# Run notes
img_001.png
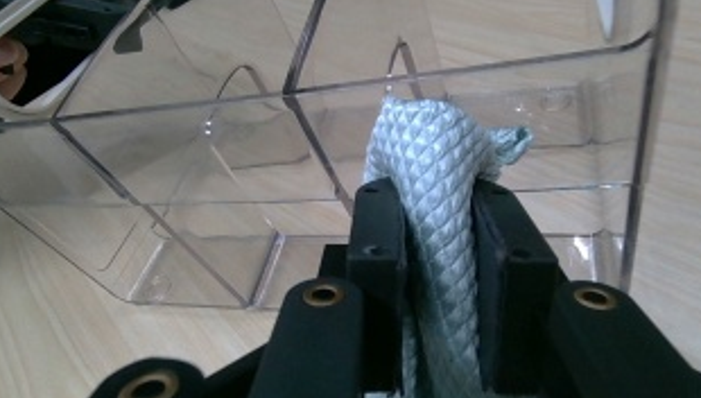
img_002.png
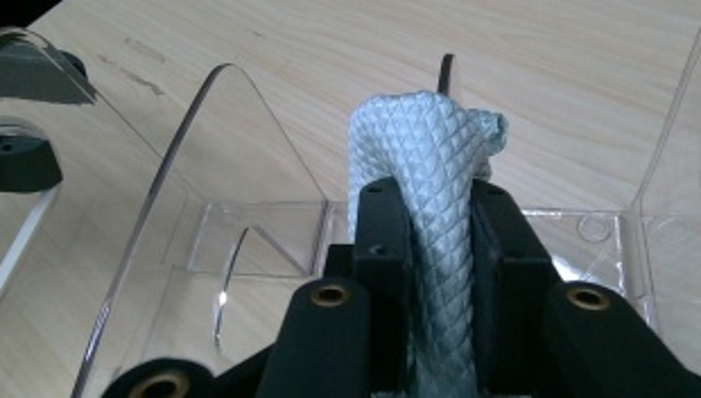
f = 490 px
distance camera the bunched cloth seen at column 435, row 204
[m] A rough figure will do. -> around 0.09 m
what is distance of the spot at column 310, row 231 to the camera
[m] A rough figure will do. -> around 0.28 m
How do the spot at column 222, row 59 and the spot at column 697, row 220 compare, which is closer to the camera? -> the spot at column 697, row 220
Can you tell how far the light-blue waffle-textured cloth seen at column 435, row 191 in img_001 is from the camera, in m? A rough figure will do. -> around 0.09 m
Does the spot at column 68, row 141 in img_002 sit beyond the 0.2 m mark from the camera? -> yes
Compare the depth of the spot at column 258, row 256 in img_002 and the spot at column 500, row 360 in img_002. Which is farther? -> the spot at column 258, row 256 in img_002
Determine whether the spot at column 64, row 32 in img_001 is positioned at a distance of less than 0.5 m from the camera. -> yes
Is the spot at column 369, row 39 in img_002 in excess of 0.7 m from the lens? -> no
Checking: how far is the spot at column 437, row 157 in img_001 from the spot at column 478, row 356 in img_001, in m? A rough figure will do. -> around 0.04 m
